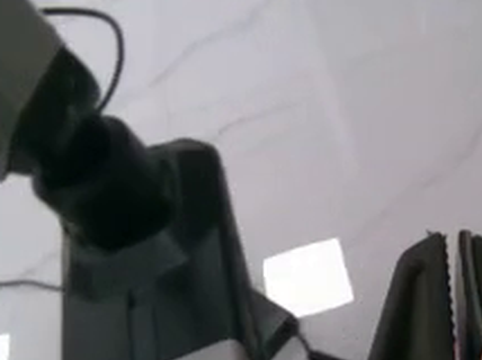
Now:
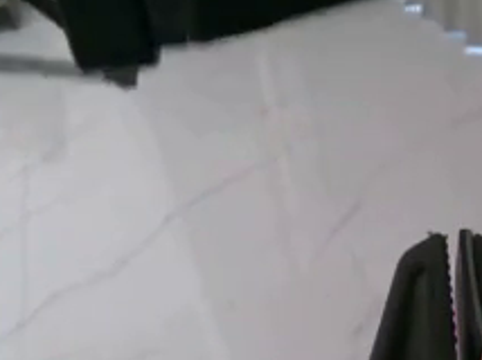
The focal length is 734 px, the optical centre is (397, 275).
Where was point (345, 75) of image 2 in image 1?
out of view
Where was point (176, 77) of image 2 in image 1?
out of view
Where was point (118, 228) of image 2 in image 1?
out of view
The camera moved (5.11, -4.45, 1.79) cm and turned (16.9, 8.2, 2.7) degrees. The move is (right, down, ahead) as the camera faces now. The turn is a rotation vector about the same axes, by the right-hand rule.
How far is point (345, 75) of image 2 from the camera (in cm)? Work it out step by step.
In image 1: out of view, so can't triangulate
Depth by eye ≈ 257.5 cm
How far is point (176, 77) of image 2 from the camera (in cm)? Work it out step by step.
In image 1: out of view, so can't triangulate
Depth by eye ≈ 272.5 cm
